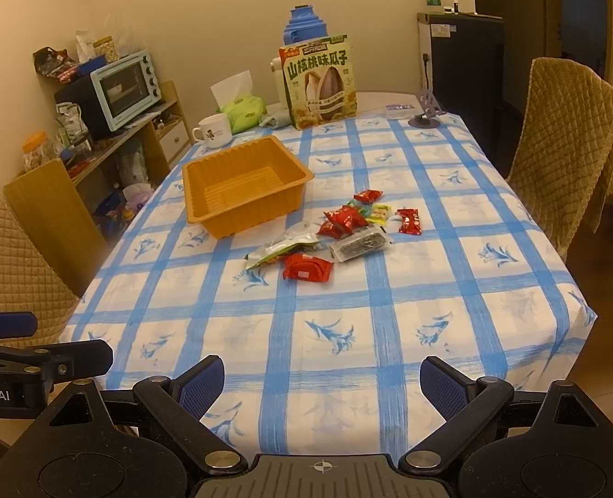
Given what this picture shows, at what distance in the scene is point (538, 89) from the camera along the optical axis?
32.97 inches

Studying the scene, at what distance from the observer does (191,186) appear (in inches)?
24.35

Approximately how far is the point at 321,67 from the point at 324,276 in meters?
0.64

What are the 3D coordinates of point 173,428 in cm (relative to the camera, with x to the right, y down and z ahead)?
(-3.0, 3.9, 6.3)

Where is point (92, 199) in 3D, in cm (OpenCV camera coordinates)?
(-103.9, -25.9, 142.3)

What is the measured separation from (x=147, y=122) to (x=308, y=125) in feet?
2.90

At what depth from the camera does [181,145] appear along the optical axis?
64.64 inches

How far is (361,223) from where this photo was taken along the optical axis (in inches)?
20.14

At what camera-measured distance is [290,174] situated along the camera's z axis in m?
0.63

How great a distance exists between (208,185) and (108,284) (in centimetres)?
30.9

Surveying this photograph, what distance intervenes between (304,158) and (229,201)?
20.7 cm

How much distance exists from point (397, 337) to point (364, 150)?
0.50 meters

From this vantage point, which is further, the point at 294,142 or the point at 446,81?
the point at 446,81

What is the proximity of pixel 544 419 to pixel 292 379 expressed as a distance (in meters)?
0.32

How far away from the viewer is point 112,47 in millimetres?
1167

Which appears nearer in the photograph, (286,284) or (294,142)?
(286,284)

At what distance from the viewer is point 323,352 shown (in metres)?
0.37

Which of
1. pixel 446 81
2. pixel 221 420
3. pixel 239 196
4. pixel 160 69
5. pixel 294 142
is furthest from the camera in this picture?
pixel 160 69

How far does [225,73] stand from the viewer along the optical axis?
1498mm

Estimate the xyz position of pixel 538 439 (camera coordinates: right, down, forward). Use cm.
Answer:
(4.8, 3.8, 5.0)

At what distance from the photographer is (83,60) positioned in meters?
1.19

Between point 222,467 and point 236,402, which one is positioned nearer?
point 222,467

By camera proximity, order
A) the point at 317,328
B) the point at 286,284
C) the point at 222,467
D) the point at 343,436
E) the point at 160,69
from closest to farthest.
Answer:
the point at 222,467, the point at 343,436, the point at 317,328, the point at 286,284, the point at 160,69
